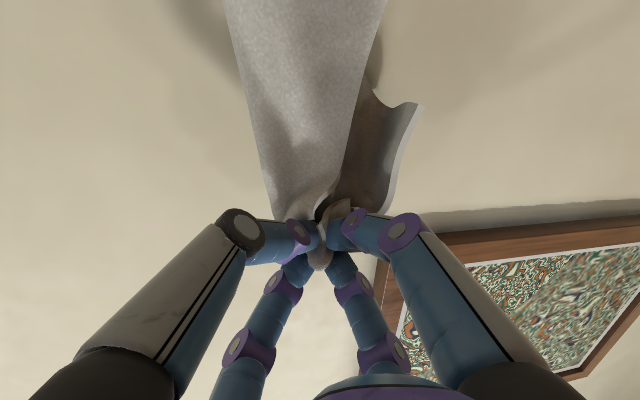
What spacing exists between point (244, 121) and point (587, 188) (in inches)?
19.22

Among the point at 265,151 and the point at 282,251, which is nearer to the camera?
the point at 282,251

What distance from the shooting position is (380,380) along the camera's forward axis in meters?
0.032

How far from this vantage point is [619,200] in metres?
0.370

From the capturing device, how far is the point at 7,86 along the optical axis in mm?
172

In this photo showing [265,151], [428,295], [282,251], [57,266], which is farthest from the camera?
[57,266]

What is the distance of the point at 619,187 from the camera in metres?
0.357

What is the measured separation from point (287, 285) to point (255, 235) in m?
0.069

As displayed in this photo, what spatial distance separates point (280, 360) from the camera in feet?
1.193

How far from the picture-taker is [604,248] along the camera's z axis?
1.250 ft

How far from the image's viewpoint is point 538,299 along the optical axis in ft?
1.325

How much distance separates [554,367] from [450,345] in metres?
0.799

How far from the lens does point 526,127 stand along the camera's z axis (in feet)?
0.911

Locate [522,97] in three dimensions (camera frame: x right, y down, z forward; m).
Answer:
(0.228, -0.116, 0.260)

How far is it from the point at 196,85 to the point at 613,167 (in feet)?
1.810

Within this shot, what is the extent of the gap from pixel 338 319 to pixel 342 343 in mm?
59

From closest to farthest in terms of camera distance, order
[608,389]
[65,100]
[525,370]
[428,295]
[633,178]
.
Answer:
[525,370] < [428,295] < [65,100] < [633,178] < [608,389]

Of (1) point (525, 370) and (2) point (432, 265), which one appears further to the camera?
(2) point (432, 265)

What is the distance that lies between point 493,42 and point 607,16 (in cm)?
13.4

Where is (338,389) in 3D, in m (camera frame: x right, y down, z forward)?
(0.002, 0.026, 0.031)

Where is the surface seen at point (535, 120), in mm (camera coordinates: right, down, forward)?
(258, -95, 276)

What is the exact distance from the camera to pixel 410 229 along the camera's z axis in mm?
92

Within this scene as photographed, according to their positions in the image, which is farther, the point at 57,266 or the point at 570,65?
the point at 570,65
